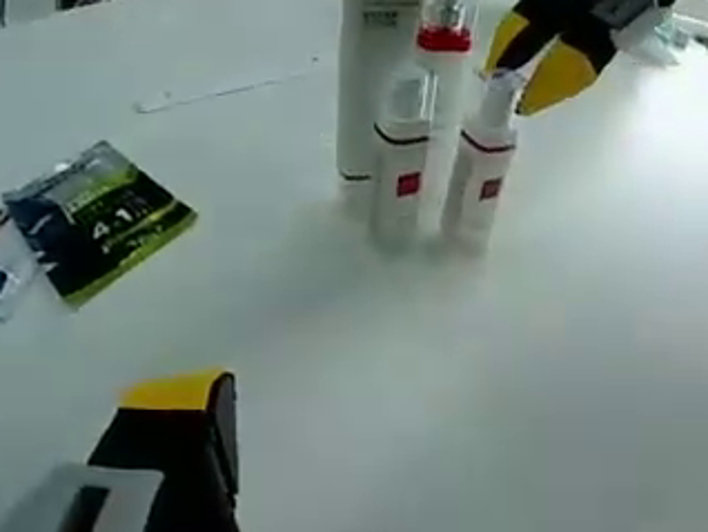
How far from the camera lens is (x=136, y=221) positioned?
1.024ft

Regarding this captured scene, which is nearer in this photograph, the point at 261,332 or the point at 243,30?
the point at 261,332

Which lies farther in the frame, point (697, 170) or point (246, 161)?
point (697, 170)

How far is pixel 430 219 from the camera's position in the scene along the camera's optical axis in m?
0.336

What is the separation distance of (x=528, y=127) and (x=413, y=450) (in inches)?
14.88

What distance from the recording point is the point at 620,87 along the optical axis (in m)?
0.594

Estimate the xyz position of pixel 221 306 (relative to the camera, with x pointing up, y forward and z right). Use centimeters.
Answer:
(-2.5, 26.9, -7.8)

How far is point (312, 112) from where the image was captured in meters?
0.450

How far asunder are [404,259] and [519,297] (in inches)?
3.05

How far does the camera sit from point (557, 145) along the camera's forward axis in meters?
0.432

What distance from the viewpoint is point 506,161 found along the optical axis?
26.3cm

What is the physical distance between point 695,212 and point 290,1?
0.784 metres

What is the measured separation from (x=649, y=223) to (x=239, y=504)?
0.364 m

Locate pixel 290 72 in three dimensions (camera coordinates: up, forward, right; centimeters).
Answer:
(22.1, 52.6, -8.5)

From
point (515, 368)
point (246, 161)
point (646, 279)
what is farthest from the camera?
point (246, 161)

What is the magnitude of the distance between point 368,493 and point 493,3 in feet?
3.542

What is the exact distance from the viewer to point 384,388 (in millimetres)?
234

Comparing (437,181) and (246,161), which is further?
(246,161)

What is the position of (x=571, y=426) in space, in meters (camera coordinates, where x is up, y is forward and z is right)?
(-0.086, 0.212, 0.102)

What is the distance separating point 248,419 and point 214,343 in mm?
50

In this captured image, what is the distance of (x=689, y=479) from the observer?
178 millimetres

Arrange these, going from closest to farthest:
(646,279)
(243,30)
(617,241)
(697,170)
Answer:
(646,279) → (617,241) → (697,170) → (243,30)

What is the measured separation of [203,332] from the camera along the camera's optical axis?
0.254 metres
